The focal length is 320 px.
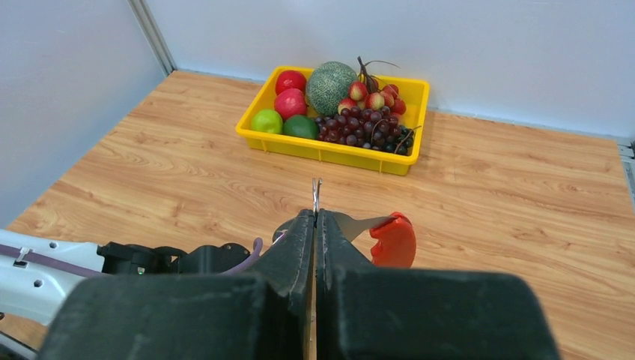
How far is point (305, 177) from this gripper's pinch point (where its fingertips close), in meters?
0.502

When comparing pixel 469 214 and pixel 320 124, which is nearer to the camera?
pixel 469 214

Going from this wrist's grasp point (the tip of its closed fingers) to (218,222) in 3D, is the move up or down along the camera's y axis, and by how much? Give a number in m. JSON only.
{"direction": "down", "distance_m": 0.065}

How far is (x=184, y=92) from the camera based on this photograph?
2.886 feet

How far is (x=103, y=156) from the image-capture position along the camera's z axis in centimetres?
74.4

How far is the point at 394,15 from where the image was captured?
2.103 ft

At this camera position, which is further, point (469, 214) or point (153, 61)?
point (153, 61)

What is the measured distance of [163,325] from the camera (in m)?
0.031

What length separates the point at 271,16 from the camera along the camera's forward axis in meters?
0.740

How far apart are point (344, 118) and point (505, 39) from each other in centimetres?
33.5

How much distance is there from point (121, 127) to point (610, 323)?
102.3 centimetres

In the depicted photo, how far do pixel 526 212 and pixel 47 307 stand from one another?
65.8cm

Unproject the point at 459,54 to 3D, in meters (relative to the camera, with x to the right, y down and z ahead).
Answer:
(0.296, -0.252, 0.651)

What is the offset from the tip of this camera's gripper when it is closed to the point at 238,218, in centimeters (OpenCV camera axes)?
(-13.6, 5.8, 45.4)

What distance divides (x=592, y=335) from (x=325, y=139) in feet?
1.648

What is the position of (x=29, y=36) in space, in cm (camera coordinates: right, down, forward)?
(-57.8, -28.7, 64.7)

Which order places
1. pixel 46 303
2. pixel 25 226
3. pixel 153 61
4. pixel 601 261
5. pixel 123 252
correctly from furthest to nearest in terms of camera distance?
1. pixel 153 61
2. pixel 25 226
3. pixel 601 261
4. pixel 123 252
5. pixel 46 303

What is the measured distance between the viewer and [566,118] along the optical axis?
26.21 inches

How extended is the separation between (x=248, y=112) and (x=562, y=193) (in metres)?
0.627

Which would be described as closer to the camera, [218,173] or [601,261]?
[601,261]

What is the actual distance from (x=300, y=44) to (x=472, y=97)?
1.354 feet

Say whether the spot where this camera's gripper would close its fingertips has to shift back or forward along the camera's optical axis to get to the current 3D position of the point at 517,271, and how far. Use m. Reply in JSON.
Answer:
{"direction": "forward", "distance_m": 0.345}

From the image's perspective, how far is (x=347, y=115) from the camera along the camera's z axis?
61.7 cm

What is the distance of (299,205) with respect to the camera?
1.999 feet

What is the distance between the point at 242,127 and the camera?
67.6 centimetres

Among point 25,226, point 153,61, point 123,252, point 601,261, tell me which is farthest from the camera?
point 153,61

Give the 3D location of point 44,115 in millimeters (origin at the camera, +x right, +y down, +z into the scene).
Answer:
(-594, -139, 700)
